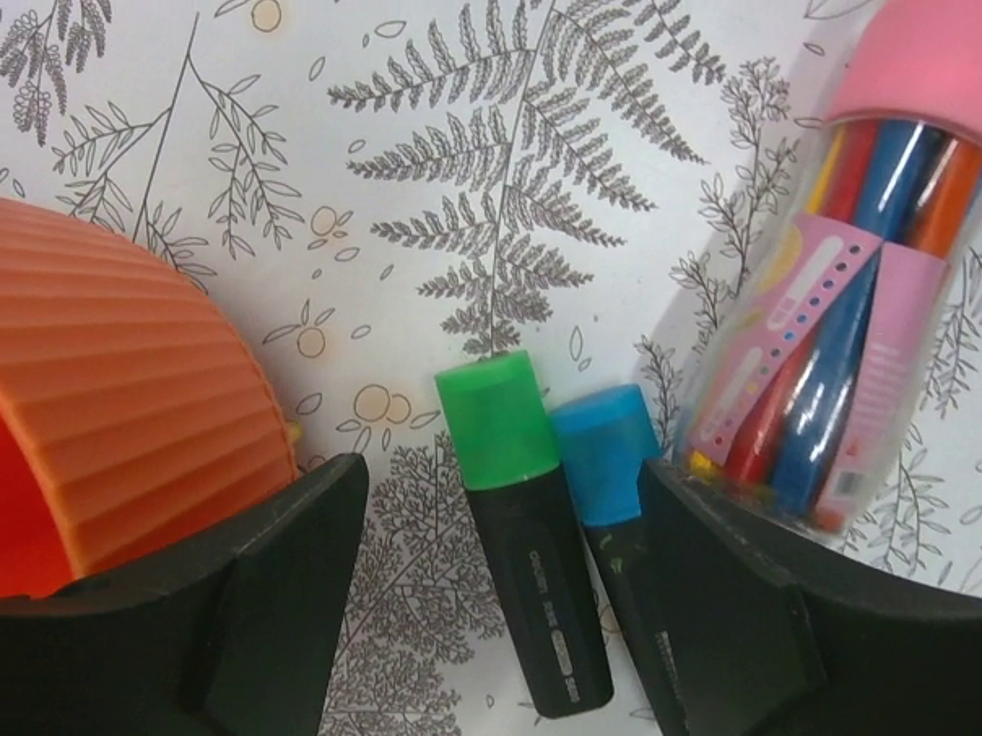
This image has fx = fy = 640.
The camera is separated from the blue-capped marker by 17 cm.
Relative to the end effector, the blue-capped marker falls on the right.
